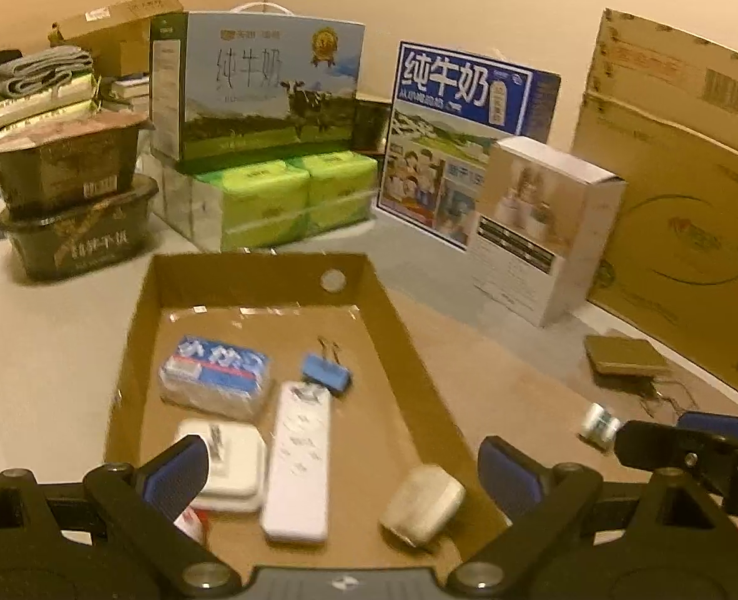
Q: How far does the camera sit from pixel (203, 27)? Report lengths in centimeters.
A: 43.6cm
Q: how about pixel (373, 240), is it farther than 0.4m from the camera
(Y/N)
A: Y
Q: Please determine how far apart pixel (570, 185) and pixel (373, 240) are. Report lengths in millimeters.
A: 294mm
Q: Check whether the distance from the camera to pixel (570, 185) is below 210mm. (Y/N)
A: N
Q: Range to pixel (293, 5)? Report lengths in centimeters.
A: 158.5cm
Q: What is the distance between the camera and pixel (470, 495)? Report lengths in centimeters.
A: 26.2cm
